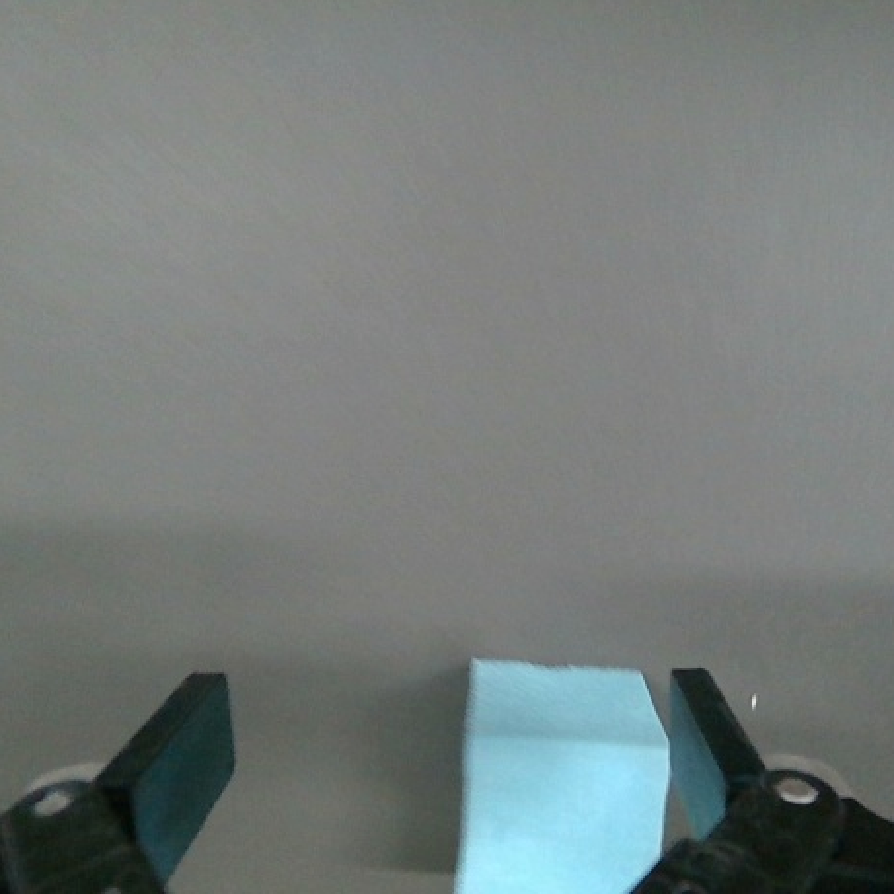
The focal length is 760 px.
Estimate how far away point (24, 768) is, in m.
0.273
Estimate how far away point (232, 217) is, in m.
0.263
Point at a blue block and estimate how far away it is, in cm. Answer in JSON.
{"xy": [558, 774], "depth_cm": 22.5}
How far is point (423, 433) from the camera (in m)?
0.267
